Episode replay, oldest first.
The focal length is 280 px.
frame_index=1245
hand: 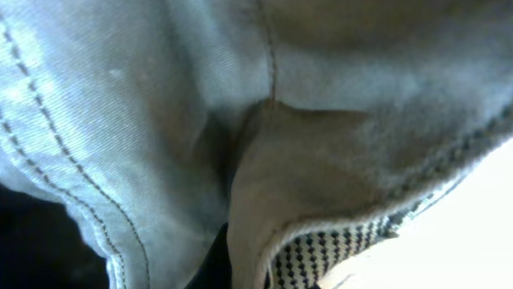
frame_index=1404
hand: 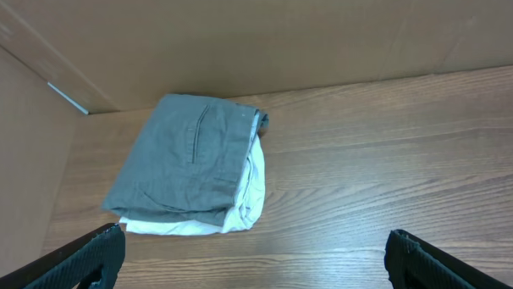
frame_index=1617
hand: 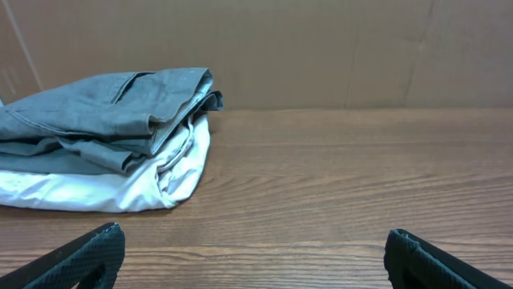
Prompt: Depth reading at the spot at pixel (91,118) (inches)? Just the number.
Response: 12.3

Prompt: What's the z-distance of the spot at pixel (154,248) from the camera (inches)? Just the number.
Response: 11.8

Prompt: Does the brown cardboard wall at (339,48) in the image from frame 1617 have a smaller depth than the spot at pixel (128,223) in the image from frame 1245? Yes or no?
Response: No.

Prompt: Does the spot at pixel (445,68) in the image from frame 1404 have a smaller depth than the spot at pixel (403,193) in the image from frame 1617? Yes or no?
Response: No.

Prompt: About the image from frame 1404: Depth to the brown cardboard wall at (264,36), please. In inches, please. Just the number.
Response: 20.9

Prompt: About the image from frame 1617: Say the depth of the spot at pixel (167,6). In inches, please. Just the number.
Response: 20.2

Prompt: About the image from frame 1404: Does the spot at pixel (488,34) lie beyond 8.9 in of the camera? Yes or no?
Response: Yes.

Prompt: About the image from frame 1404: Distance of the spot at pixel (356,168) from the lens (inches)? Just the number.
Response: 23.0

